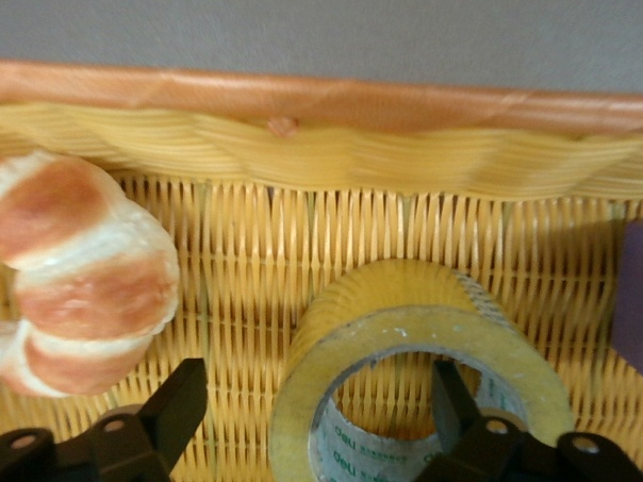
With x growing to the right, is centre_x minus the bread roll near (86, 270)'s x less than zero? Format: JSON Answer: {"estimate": "no"}
If this image were projected onto a thin translucent screen, which side of the bread roll near (86, 270) would the tape near (426, 323) seem to be on, left or right, to someone standing behind the screen? Format: JSON Answer: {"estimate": "left"}
